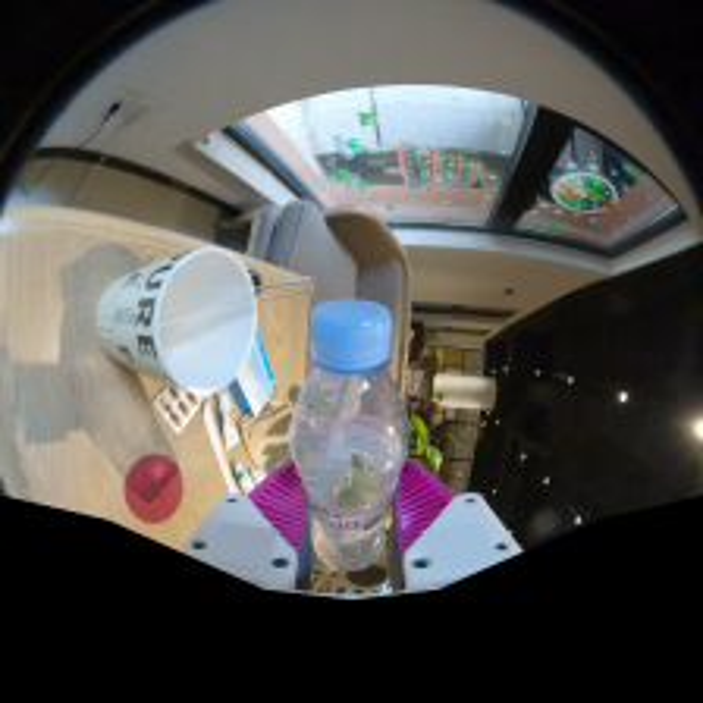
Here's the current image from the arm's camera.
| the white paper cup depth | 166 mm |
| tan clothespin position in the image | tan clothespin not visible |
